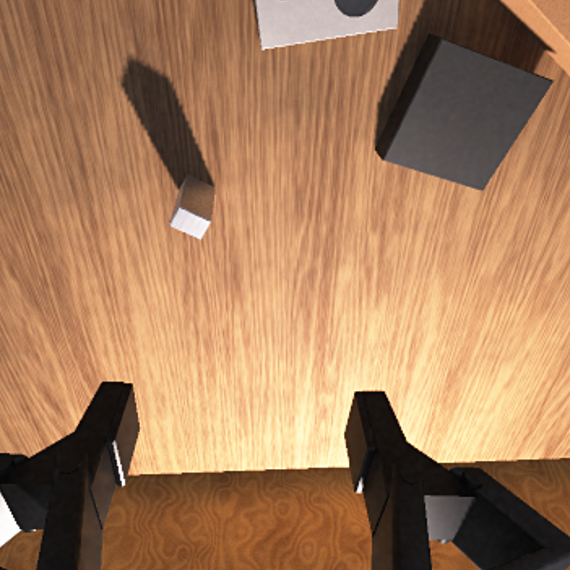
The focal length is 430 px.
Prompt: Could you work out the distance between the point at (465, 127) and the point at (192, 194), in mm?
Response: Approximately 174 mm.

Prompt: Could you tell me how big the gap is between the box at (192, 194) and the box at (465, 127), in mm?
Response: Approximately 112 mm.

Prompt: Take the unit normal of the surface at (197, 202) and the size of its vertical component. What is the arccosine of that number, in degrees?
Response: Approximately 90 degrees.

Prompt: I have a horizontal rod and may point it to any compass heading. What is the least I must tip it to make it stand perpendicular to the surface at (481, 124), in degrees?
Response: Approximately 90 degrees.

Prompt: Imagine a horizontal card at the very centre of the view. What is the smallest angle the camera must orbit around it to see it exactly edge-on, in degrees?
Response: Approximately 53 degrees.

